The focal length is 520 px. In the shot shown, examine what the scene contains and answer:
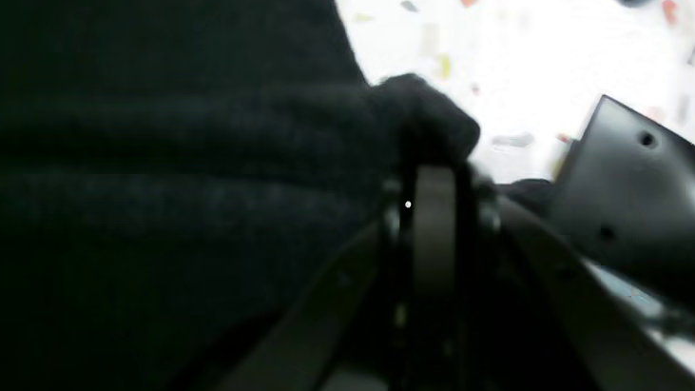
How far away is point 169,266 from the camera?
19.0cm

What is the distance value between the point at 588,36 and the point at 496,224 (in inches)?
6.95

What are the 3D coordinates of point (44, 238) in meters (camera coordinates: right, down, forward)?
(-0.097, 0.014, 0.193)

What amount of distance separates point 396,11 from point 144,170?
0.119m

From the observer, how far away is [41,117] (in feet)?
0.655

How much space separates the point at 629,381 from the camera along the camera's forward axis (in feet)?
0.182

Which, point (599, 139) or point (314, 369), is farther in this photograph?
point (599, 139)

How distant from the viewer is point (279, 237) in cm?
19.0

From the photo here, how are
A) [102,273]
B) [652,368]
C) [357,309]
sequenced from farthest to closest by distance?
[102,273], [357,309], [652,368]

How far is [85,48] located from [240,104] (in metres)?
0.059

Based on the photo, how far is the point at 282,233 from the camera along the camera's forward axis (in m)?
0.190

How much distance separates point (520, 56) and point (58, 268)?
19.3 cm

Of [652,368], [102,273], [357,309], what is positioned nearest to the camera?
[652,368]

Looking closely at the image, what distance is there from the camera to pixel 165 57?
0.678ft

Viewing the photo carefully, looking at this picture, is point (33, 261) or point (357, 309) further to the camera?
point (33, 261)

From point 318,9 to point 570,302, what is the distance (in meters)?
0.182

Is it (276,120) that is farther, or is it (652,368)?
(276,120)

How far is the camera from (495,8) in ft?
0.754

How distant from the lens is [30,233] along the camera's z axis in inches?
7.61

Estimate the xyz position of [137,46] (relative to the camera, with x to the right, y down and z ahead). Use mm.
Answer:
(-73, -54, 208)

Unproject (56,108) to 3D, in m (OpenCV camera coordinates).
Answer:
(-0.097, -0.029, 0.201)

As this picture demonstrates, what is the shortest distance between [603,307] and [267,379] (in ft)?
0.152

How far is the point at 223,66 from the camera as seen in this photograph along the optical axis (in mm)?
205
